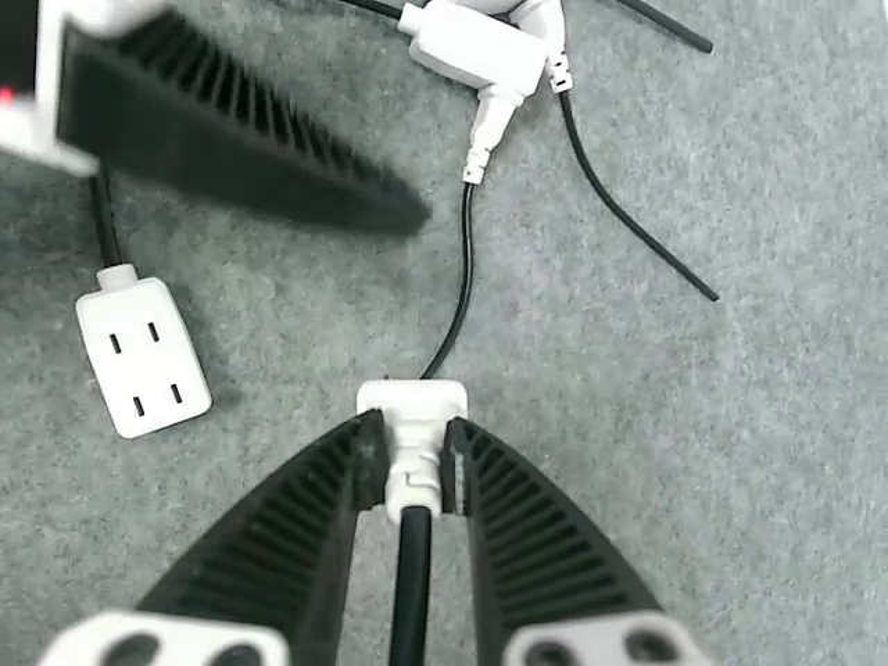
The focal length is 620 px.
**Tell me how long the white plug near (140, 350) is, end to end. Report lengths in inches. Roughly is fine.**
2 inches

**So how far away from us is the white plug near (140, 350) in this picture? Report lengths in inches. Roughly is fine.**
8 inches

